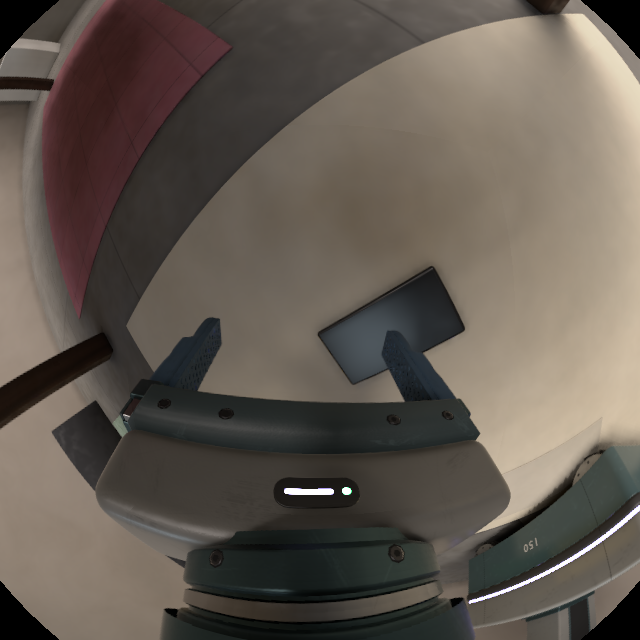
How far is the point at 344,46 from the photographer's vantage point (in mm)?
166

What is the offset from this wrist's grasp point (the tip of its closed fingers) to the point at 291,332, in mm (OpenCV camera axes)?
(-24, 4, 140)

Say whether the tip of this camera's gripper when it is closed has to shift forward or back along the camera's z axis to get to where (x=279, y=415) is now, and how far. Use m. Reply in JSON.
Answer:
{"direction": "back", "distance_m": 0.095}

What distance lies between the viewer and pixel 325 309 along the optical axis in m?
0.280

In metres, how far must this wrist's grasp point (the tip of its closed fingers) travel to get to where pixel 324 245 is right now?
0.130

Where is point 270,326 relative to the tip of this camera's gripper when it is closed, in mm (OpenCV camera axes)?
(-51, -3, 146)

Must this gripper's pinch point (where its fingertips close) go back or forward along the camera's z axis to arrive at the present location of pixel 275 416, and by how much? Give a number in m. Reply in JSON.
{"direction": "back", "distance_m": 0.096}

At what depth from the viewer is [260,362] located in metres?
0.334

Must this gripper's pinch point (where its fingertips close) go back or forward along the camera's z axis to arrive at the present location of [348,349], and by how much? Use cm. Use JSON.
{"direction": "forward", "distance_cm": 11.6}

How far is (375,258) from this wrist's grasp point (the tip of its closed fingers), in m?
0.129

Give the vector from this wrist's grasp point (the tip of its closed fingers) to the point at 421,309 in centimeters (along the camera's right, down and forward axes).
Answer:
(11.5, -2.2, 7.7)

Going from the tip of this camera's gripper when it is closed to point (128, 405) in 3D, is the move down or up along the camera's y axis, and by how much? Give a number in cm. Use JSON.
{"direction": "down", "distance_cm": 2.0}

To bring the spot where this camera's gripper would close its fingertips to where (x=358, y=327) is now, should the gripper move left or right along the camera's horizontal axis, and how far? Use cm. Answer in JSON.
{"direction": "right", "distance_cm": 5.2}

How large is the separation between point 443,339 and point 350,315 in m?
0.105

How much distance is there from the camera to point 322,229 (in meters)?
0.250

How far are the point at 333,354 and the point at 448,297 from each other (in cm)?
14.3

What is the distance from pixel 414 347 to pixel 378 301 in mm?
65

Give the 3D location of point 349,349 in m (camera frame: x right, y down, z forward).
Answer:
(0.033, 0.033, 0.278)

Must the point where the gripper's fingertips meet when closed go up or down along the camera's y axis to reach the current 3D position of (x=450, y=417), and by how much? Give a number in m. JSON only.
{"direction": "down", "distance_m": 0.021}

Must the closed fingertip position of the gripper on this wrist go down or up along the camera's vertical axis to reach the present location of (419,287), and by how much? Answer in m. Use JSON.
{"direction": "up", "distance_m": 0.044}
